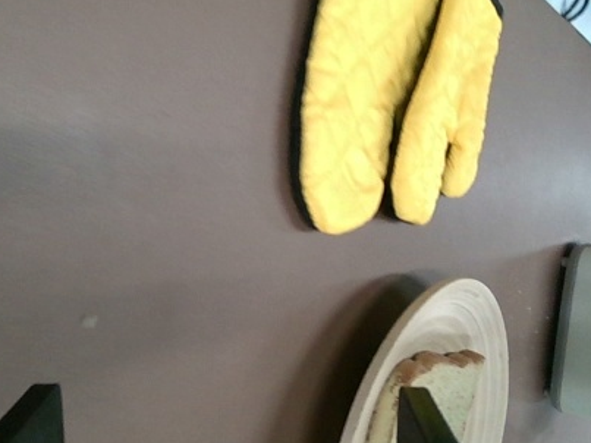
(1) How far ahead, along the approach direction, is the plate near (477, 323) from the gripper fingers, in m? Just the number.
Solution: 0.338
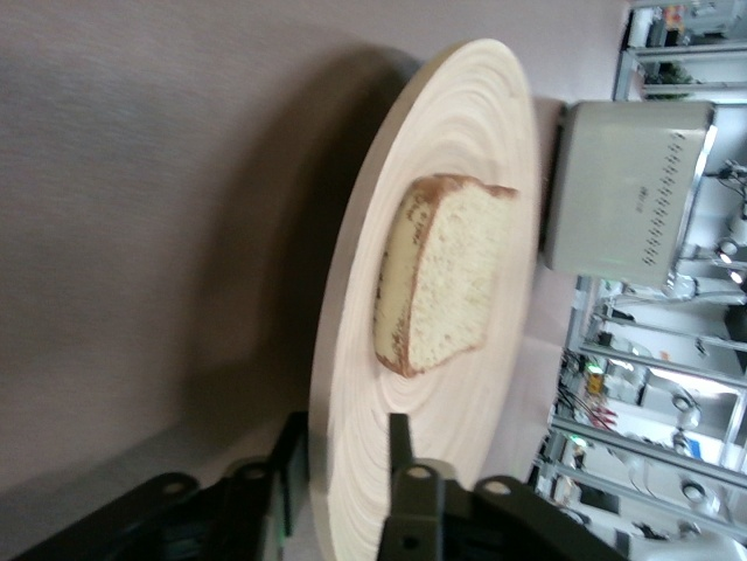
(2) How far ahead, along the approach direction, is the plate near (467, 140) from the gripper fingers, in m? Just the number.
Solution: 0.105
